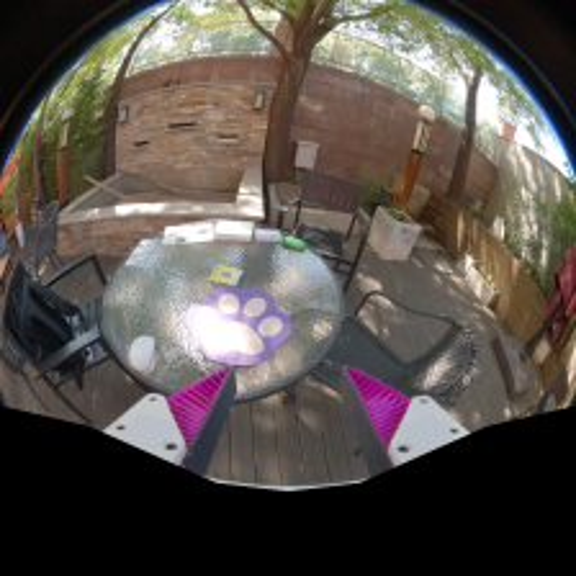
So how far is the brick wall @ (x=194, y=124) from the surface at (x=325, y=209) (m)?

2.35

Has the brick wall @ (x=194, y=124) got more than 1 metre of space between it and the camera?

yes

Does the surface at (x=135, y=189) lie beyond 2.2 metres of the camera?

yes

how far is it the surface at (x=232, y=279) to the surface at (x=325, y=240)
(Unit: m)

1.11

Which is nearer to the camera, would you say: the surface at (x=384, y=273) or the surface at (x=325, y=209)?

surface at (x=384, y=273)

